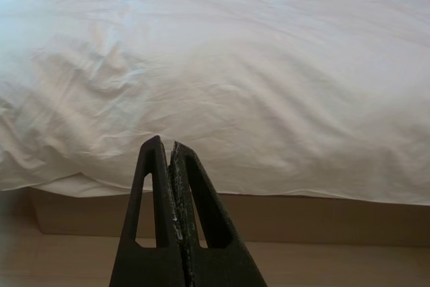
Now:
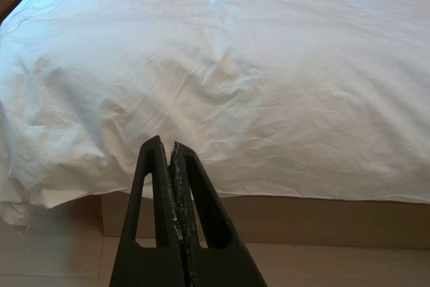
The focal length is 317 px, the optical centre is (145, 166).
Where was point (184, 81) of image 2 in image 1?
[72, 76]
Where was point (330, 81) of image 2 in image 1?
[218, 75]
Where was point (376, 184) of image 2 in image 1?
[276, 178]
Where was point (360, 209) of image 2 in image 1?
[290, 204]
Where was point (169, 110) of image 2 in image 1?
[57, 105]
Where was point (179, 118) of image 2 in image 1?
[68, 113]
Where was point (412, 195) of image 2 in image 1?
[315, 189]
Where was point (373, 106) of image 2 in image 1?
[262, 99]
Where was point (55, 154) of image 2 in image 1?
out of view
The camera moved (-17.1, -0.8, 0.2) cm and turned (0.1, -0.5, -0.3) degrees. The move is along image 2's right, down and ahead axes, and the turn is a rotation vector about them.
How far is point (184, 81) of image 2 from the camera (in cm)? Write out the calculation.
Match in image 1: (72, 76)
Lens distortion: small
Corrected for the turn = (72, 76) rotated by (-0.1, 0.5, 0.3) degrees = (75, 76)
Disparity in x = 75 - 184 = -109 px
Pixels from centre = 75 - 145 = -70 px
Depth = (focal length * move right - pixels from centre * move ahead) / disparity = (317 * (-17.1) - (-70) * 0.2) / (-109) = (-5420.7 - (-14)) / (-109) = -5406.7 / (-109) = 49.6 cm
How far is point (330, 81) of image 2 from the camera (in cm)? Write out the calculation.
Match in image 1: (218, 75)
Lens distortion: small
Corrected for the turn = (218, 75) rotated by (-0.1, 0.5, 0.3) degrees = (221, 76)
Disparity in x = 221 - 330 = -109 px
Pixels from centre = 221 - 145 = 76 px
Depth = (focal length * move right - pixels from centre * move ahead) / disparity = (317 * (-17.1) - 76 * 0.2) / (-109) = (-5420.7 - 15.2) / (-109) = -5435.9 / (-109) = 49.9 cm
